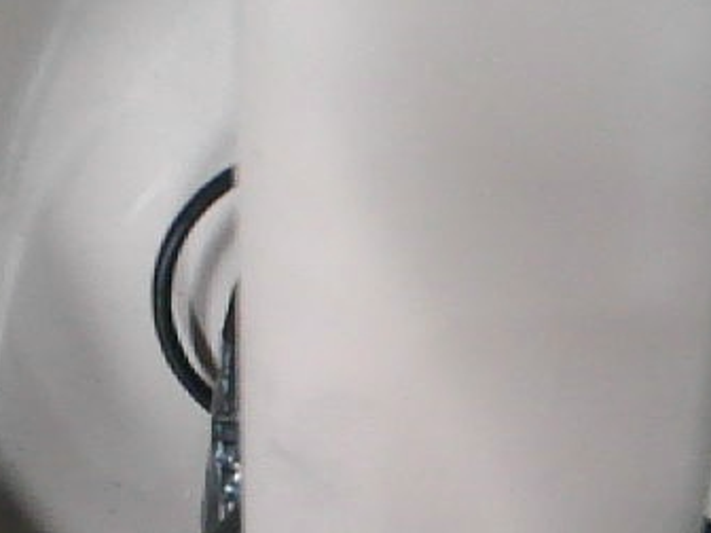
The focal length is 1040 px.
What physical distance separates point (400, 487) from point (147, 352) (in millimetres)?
142

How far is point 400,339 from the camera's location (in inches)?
3.26

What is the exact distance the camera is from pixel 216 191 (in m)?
0.20

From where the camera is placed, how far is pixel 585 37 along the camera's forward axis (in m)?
0.08

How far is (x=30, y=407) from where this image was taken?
22.9 centimetres

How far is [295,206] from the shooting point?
0.09 meters

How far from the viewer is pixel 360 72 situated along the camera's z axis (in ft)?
0.27

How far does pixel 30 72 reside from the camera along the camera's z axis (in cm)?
20.3

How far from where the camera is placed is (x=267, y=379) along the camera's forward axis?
94mm

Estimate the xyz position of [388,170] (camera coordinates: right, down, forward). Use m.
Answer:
(0.003, -0.007, 0.081)

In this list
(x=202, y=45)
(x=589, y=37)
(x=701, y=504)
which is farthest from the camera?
(x=202, y=45)

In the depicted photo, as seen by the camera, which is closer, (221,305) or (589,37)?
(589,37)

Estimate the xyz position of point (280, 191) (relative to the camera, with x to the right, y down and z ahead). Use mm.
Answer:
(-6, -6, 88)

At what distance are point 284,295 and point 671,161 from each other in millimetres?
34

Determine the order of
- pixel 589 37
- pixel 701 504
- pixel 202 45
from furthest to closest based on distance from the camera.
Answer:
pixel 202 45, pixel 701 504, pixel 589 37

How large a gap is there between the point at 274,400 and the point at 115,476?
144 mm

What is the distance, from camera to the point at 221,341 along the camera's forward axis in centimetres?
20.7

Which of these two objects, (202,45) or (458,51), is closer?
(458,51)

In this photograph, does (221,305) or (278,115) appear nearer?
(278,115)

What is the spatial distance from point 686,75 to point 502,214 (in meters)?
0.02

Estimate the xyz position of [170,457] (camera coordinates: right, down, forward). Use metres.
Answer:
(-0.038, 0.040, 0.222)

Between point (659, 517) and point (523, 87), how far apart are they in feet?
0.13
